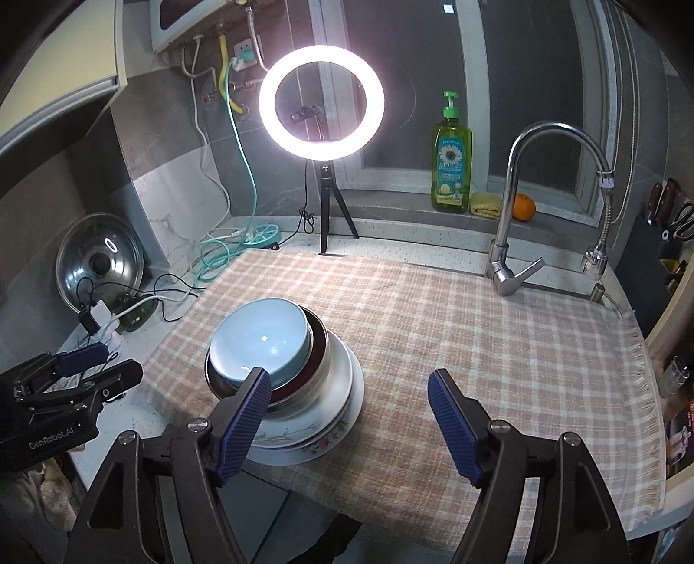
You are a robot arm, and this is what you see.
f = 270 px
Work out how far the spot at (190,97) is from the camera's viewpoint. In centimetres, please. 51.0
Need depth of the spot at (355,296) from the camera. In centimetres, please. 47.0
For this photo, is the spot at (250,332) or the spot at (530,249) closer to the camera? spot at (250,332)
Measure how far the spot at (190,97) and the spot at (296,297) are from each other. In centimetres, please. 70.1
From the camera's point of view, which is nearer: the spot at (339,466) or the spot at (296,297)? spot at (339,466)
